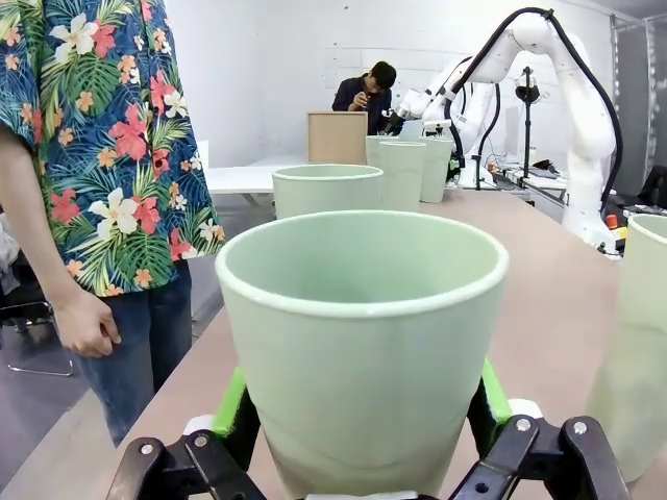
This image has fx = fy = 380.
| straight-line distance the surface at column 197, row 86 to the surface at column 360, row 16 | 2.1 metres |
| farther object (the surface at column 208, row 39 | the surface at column 30, row 97) | The surface at column 208, row 39 |
| the surface at column 257, row 57 farther than the surface at column 44, row 168 by | 2.8 metres |
| the surface at column 360, row 16 camera distance | 3.2 metres |
| camera-to-surface at column 197, row 86 distance | 2.0 metres |
| the surface at column 588, row 183 distance from viewpoint | 0.9 metres |
